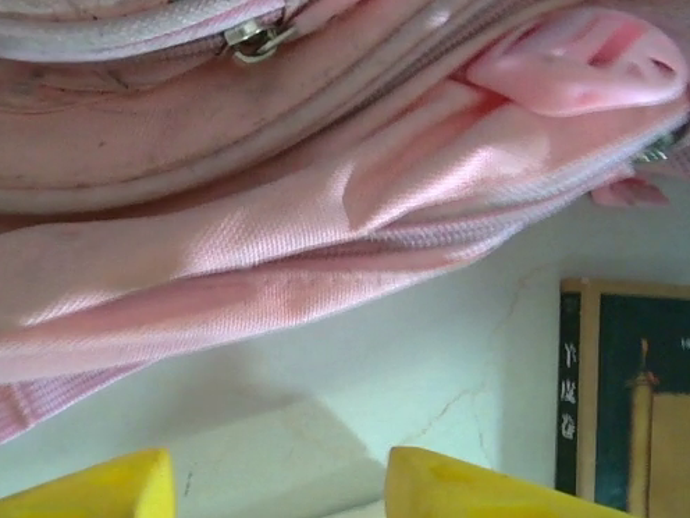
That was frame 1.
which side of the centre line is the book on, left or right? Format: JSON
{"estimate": "right"}
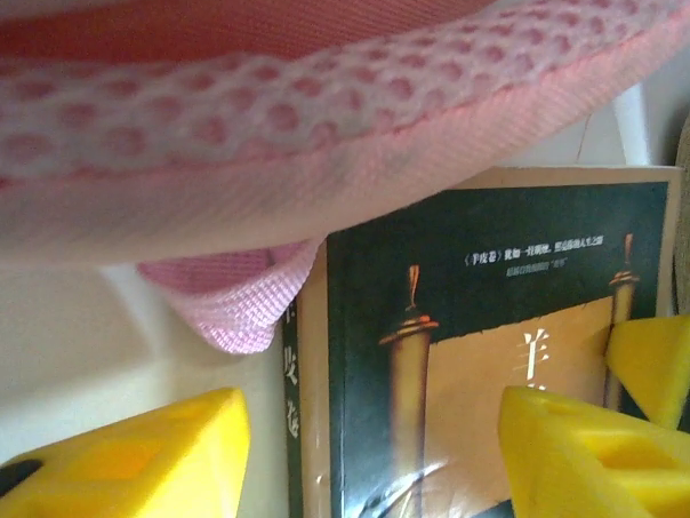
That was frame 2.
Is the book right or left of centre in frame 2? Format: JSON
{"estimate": "right"}
